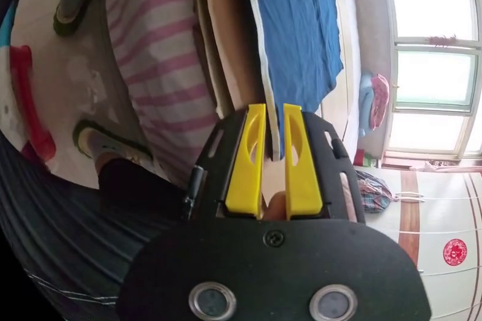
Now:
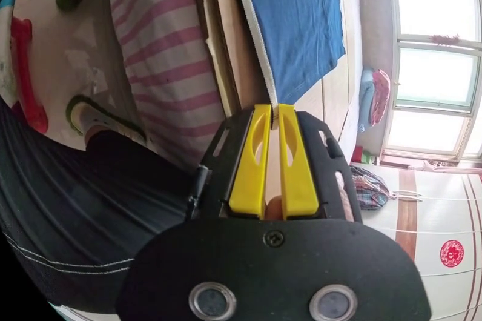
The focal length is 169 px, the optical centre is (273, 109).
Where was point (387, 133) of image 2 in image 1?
[388, 136]
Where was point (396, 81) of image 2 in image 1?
[395, 84]
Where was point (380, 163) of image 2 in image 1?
[382, 165]
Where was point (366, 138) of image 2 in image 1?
[367, 142]
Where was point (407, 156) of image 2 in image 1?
[408, 157]
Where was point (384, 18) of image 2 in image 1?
[381, 22]
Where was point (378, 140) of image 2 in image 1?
[379, 143]
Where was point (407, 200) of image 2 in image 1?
[409, 201]
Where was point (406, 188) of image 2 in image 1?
[407, 189]
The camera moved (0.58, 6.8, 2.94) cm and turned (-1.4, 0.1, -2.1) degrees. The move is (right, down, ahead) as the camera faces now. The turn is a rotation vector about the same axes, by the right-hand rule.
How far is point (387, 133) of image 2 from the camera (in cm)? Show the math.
In image 1: (388, 136)
Lens distortion: too large to triangulate
Depth by eye ≈ 281.8 cm
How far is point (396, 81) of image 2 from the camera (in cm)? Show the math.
In image 1: (395, 84)
Lens distortion: too large to triangulate
Depth by eye ≈ 243.7 cm
